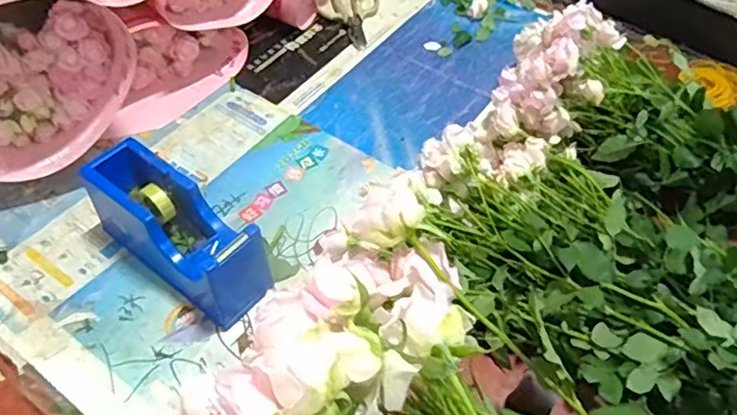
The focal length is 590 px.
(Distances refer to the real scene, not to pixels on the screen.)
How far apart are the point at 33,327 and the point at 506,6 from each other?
2.737 feet

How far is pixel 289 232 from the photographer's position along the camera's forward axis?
701mm

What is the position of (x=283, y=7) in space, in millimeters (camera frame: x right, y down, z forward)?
(-132, -308, 915)

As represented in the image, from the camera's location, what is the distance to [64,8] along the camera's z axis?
66.1 cm

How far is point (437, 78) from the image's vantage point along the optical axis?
0.879 m

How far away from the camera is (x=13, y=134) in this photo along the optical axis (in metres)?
0.691

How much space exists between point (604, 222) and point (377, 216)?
43.4 cm

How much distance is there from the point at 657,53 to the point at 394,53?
40.6cm

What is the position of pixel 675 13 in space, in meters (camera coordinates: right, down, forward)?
(0.476, -0.301, 0.918)

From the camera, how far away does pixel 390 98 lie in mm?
847

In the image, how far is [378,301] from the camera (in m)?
0.262

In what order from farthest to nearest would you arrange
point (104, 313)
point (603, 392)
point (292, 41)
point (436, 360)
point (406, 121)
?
point (292, 41) > point (406, 121) > point (104, 313) > point (603, 392) > point (436, 360)

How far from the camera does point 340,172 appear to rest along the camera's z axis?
75.5 centimetres

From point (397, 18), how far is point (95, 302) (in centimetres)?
64.0

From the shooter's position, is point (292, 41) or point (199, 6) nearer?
point (199, 6)

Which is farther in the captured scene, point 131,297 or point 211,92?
point 211,92

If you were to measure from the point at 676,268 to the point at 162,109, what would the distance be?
680 millimetres

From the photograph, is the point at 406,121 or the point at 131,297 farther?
the point at 406,121

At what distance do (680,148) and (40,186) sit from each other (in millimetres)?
765

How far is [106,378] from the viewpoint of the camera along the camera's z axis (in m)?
0.581

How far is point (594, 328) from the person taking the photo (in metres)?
0.566

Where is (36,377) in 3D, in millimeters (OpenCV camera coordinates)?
(-320, 164, 571)

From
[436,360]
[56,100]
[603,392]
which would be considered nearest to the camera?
[436,360]
